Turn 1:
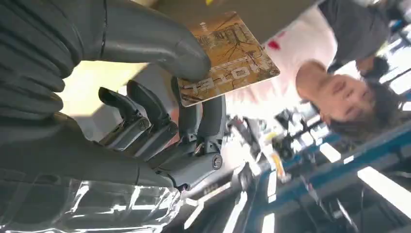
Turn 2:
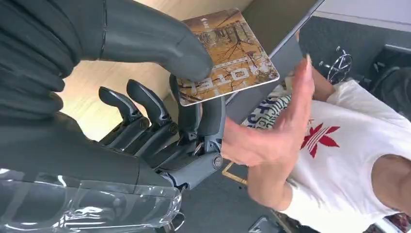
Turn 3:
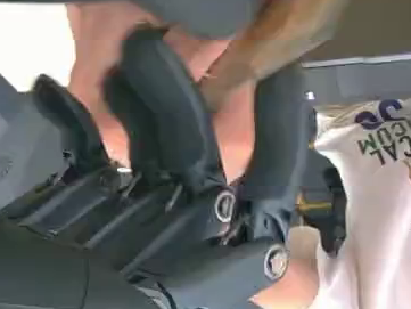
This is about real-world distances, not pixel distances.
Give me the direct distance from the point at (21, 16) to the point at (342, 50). 45 cm
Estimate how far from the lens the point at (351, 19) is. 30 cm
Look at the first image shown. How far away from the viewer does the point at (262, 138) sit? 195 cm
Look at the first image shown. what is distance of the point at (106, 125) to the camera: 148 cm
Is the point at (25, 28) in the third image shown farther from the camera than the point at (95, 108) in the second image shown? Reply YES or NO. YES
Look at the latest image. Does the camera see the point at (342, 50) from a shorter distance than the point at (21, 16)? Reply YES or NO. YES
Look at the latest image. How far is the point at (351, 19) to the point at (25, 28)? 45 cm
